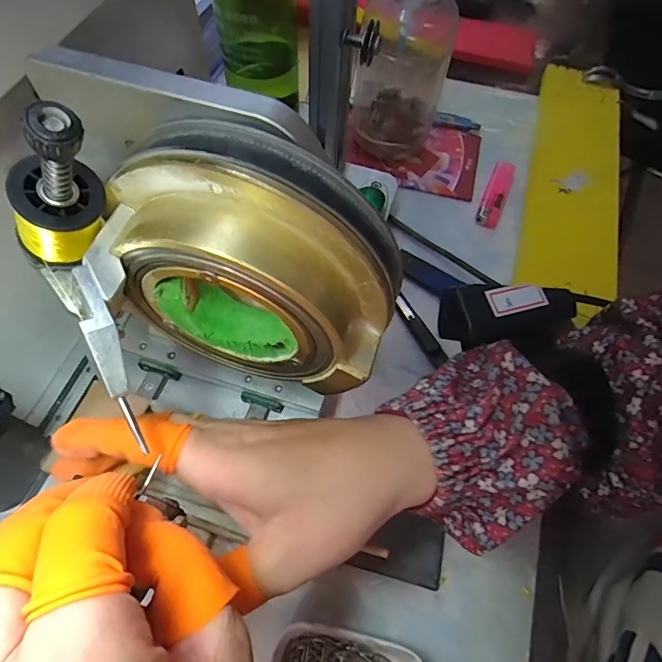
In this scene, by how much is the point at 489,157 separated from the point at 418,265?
0.516 feet

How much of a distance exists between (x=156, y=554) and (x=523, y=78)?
0.55 meters

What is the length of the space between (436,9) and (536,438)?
31.7 centimetres

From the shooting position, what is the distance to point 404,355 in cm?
33.4

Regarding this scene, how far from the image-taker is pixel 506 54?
489 millimetres

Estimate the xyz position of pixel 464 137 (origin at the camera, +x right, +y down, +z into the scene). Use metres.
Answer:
(0.134, -0.195, 0.448)

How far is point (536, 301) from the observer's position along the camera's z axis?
23.7cm

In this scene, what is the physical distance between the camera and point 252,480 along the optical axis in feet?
0.53

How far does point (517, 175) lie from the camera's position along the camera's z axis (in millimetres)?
418

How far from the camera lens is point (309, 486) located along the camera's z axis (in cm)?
16.4

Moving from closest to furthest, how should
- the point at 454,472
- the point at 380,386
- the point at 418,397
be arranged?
the point at 454,472 < the point at 418,397 < the point at 380,386

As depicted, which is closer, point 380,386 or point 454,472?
point 454,472

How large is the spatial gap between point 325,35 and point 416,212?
0.17 m

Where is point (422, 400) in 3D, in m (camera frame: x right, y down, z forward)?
(0.040, 0.030, 0.195)

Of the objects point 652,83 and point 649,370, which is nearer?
point 649,370

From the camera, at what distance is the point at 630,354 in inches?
8.29

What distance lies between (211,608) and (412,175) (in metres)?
0.39

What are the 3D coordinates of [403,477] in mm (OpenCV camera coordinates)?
(29, 58, 176)

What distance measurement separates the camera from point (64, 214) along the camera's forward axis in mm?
143

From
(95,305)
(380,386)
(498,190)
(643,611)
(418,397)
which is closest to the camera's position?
(95,305)

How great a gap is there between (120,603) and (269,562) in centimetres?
7.1

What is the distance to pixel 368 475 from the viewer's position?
0.563ft

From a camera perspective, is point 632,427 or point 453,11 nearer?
point 632,427
